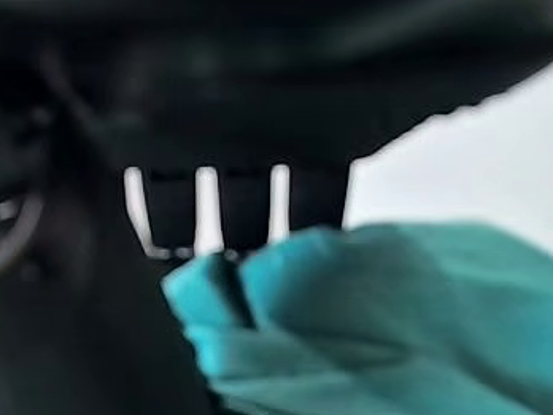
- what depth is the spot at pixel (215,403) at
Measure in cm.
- Close to 9.2 cm.
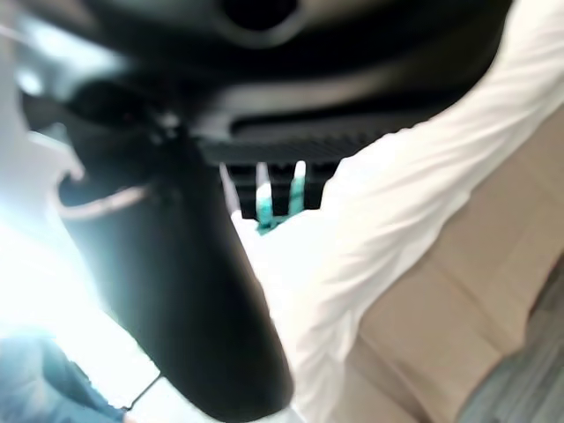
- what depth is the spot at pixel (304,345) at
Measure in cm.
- Close to 43.8 cm.
